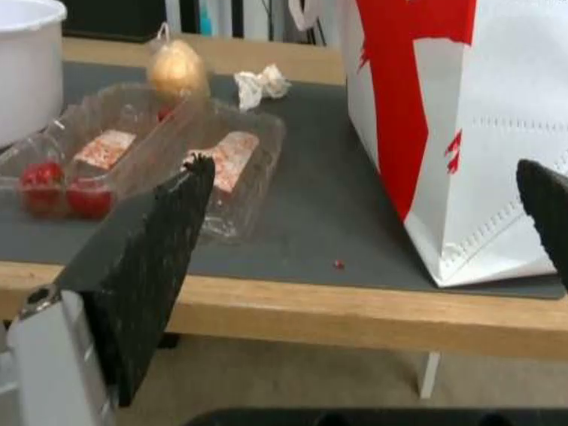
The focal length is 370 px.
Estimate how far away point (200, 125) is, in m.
0.432
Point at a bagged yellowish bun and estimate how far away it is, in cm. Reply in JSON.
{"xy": [176, 71], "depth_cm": 48.9}
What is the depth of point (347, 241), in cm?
30.8
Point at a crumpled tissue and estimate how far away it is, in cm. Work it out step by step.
Position in the image: (259, 84)
Opposite edges: (237, 92), (289, 80)
Size in pixels = sqrt((289 - 237)^2 + (92 - 80)^2) = 53 px
Physical size ≈ 8.1 cm
Distance from the camera = focal length * physical size / size in pixels = 370 * 8.1 / 53 = 56.5 cm
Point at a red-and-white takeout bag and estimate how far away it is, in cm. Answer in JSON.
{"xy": [518, 71], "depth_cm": 23.0}
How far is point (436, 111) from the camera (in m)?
0.246
